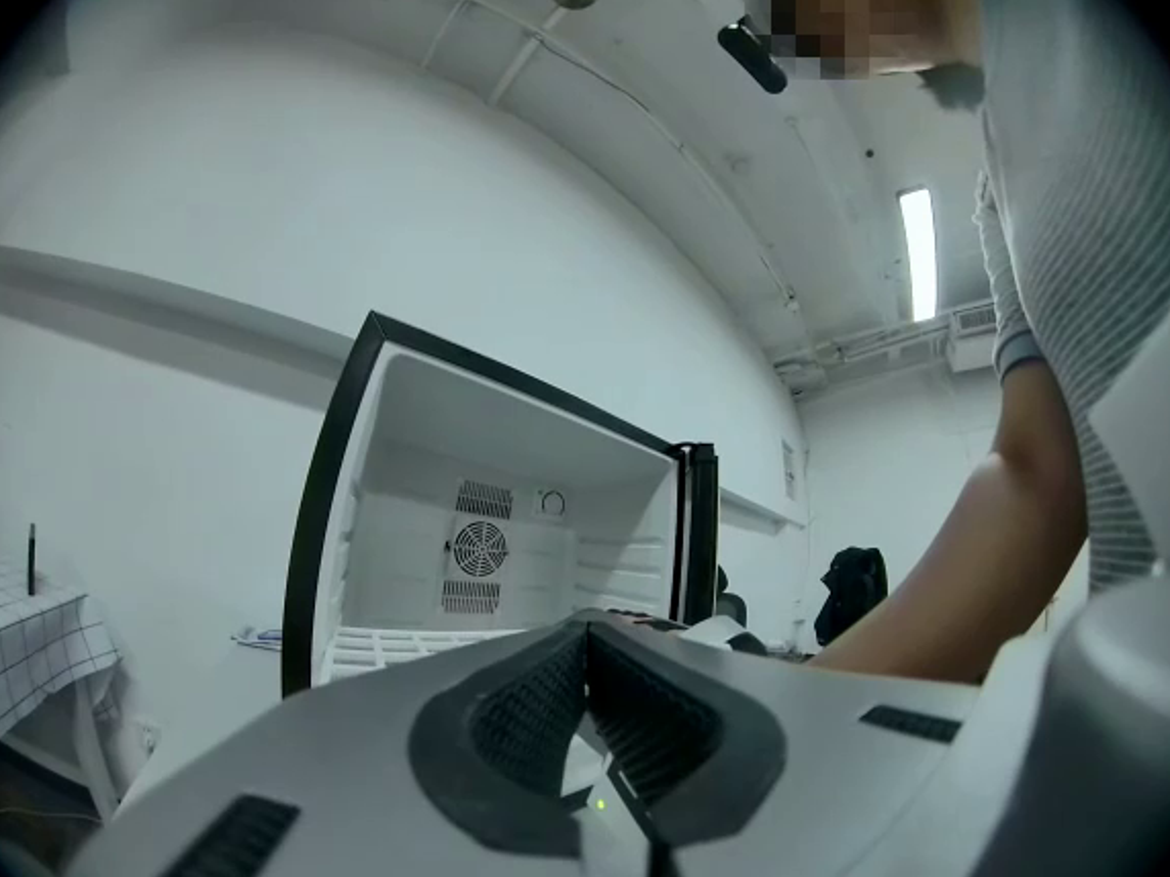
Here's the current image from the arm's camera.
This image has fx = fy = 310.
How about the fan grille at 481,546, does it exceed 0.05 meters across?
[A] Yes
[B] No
A
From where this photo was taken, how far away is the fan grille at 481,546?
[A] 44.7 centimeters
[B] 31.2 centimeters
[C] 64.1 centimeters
A
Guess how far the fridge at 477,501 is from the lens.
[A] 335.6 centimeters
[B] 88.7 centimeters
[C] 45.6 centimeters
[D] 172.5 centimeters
C
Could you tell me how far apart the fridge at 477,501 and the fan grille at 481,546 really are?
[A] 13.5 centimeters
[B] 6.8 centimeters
B
